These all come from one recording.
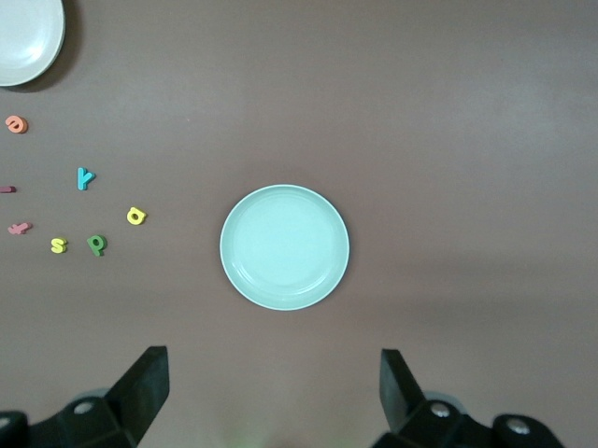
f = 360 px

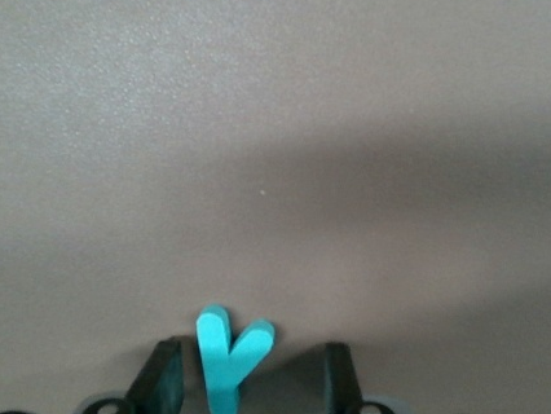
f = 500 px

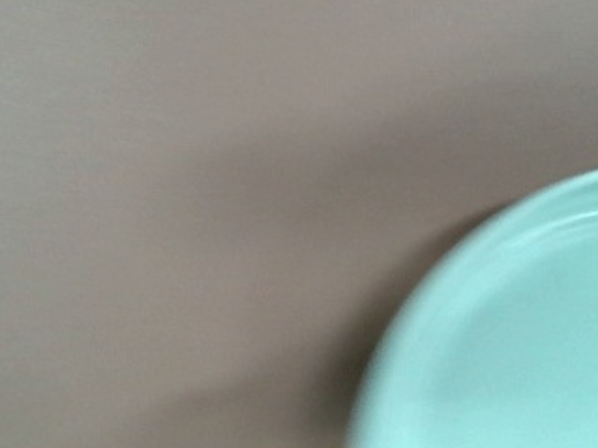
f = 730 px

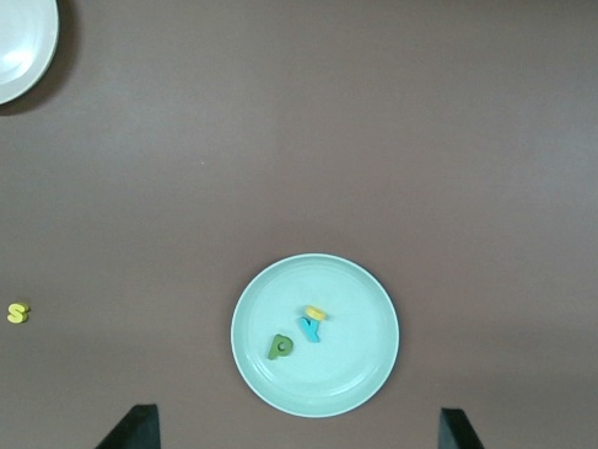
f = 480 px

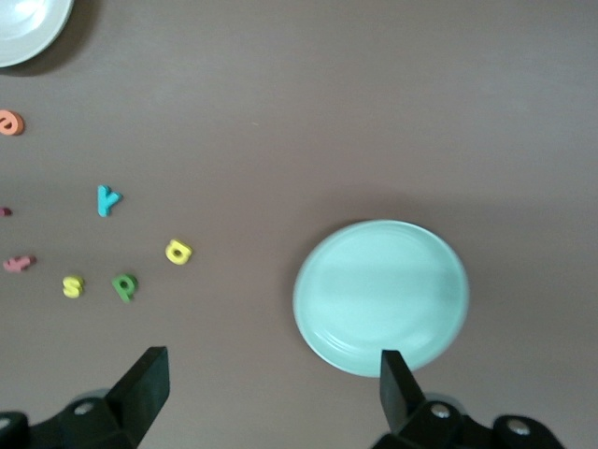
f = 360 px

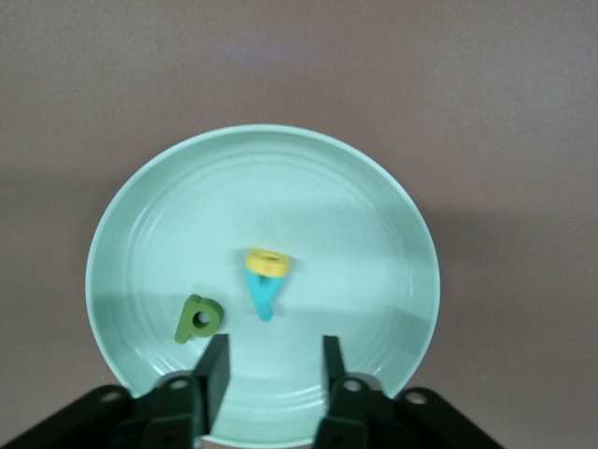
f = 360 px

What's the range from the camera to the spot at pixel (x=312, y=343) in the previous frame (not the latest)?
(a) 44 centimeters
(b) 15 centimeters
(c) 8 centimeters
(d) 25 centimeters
(a) 44 centimeters
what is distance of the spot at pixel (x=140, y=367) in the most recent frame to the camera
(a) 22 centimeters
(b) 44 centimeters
(a) 22 centimeters
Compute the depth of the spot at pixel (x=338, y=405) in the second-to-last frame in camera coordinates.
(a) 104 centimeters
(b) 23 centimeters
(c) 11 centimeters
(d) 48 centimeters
(d) 48 centimeters
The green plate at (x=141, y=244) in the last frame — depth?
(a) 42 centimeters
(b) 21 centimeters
(b) 21 centimeters
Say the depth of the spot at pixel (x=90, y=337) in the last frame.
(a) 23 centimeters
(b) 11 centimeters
(a) 23 centimeters
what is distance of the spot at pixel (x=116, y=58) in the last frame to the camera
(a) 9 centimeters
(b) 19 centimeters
(b) 19 centimeters
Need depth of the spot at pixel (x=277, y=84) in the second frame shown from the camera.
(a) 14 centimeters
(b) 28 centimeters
(a) 14 centimeters
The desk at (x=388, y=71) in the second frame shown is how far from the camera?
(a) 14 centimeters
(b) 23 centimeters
(a) 14 centimeters
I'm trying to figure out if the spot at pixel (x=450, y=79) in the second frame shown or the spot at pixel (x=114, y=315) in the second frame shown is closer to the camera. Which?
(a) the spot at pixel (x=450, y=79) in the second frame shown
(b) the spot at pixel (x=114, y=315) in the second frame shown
(a) the spot at pixel (x=450, y=79) in the second frame shown
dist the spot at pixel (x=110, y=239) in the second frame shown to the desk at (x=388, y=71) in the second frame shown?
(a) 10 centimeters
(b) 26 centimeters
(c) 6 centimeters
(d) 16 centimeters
(a) 10 centimeters
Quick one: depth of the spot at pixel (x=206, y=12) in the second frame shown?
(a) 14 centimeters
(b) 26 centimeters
(a) 14 centimeters
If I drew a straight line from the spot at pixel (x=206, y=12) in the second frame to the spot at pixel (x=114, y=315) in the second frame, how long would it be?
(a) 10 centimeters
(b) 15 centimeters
(a) 10 centimeters
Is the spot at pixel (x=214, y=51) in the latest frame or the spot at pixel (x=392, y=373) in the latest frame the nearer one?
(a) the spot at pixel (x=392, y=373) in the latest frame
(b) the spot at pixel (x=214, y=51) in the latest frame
(b) the spot at pixel (x=214, y=51) in the latest frame
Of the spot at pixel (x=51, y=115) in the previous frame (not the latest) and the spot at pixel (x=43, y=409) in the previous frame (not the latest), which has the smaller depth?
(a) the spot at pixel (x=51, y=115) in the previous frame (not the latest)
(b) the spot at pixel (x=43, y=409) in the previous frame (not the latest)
(a) the spot at pixel (x=51, y=115) in the previous frame (not the latest)
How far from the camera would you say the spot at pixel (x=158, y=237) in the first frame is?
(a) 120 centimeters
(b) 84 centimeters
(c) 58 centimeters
(c) 58 centimeters
